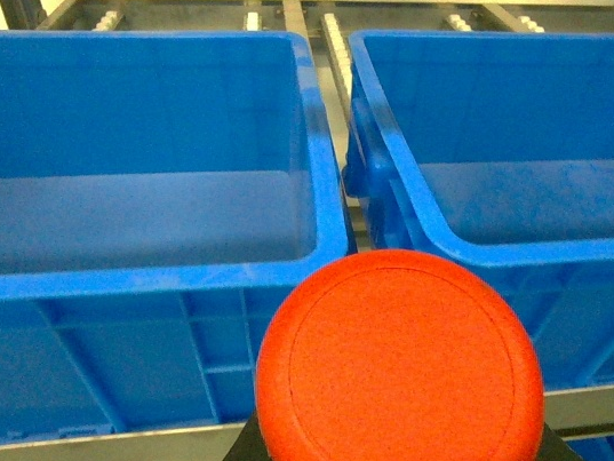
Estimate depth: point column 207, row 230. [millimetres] Point column 207, row 230 sits about 478 millimetres away.
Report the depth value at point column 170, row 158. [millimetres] Roughly 525 millimetres.
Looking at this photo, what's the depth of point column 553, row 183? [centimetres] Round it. It's roughly 55 centimetres from the lens.
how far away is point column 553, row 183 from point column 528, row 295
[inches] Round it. 14 inches
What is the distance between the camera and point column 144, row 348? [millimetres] I'd say 247 millimetres.
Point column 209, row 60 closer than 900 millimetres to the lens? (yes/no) Yes
